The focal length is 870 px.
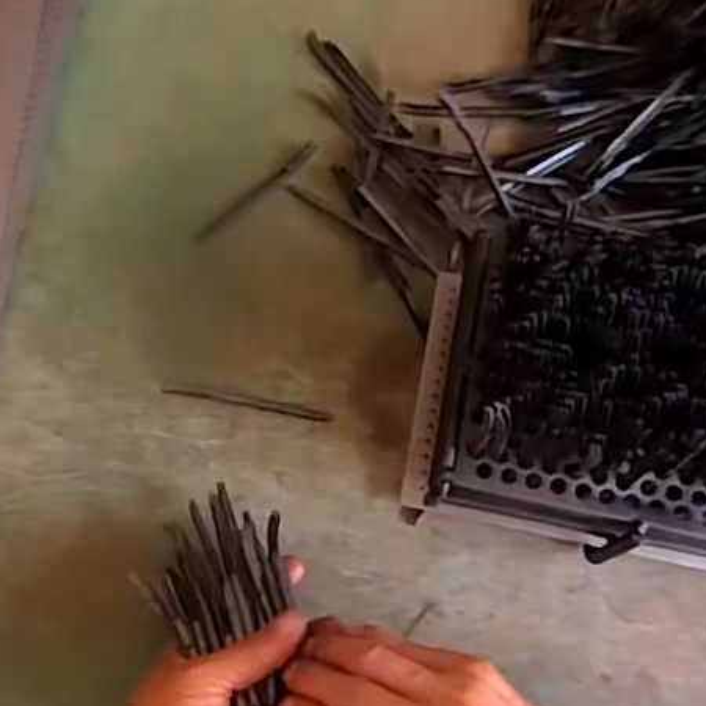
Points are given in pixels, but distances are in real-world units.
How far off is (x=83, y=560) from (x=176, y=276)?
177mm

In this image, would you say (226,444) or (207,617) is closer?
(207,617)

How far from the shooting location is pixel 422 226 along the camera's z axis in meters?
0.548

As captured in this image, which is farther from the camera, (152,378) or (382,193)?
(382,193)

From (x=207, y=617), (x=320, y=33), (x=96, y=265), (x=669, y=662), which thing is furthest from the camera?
(x=320, y=33)

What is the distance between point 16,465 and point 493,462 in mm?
254

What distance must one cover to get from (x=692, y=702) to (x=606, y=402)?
180 millimetres

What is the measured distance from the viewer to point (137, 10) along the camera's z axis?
1.917ft

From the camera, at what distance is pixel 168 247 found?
0.529 m

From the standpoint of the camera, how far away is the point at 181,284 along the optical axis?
0.522 m

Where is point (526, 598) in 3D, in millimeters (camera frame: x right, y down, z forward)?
(90, 130, 470)

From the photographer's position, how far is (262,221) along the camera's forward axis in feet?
1.769

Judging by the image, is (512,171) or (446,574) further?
(512,171)

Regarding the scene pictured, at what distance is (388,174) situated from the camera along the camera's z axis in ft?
1.823

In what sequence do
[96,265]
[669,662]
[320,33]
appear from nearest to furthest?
[669,662] < [96,265] < [320,33]

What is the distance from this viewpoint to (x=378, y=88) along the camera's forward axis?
1.903 ft

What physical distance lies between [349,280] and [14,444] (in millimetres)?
216

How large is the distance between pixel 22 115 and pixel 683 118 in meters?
0.401

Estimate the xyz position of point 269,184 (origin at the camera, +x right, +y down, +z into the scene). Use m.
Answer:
(-0.054, -0.104, 0.549)

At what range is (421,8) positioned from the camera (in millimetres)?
610

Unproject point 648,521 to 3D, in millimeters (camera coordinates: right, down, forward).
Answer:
(138, 81, 429)

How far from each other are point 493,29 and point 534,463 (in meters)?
0.319

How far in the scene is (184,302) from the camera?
51.7 cm
